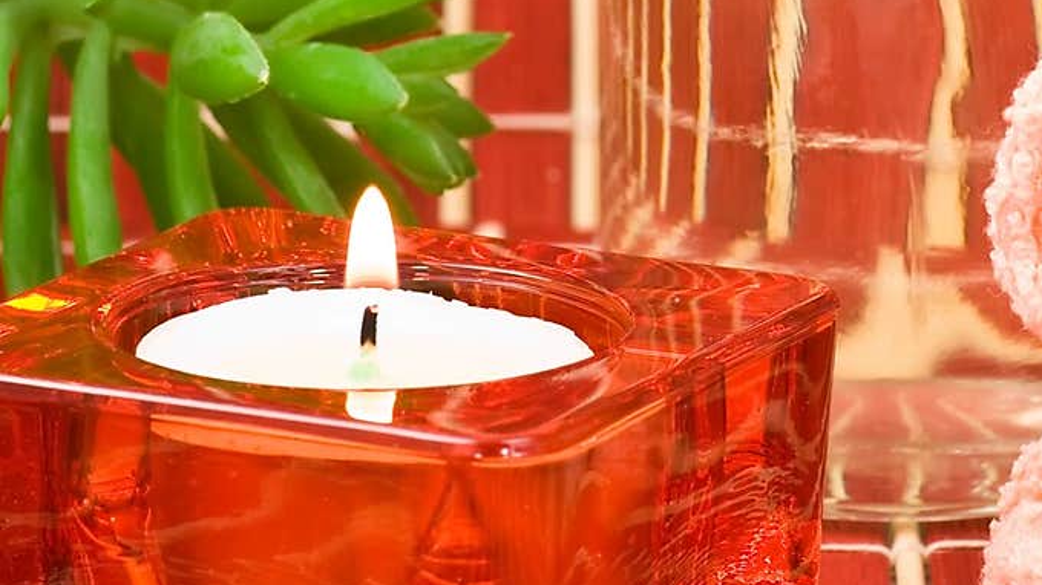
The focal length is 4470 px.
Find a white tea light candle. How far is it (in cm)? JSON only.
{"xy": [359, 333], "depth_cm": 38.1}
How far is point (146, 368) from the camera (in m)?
0.373
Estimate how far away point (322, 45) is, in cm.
43.8
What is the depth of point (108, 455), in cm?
37.1
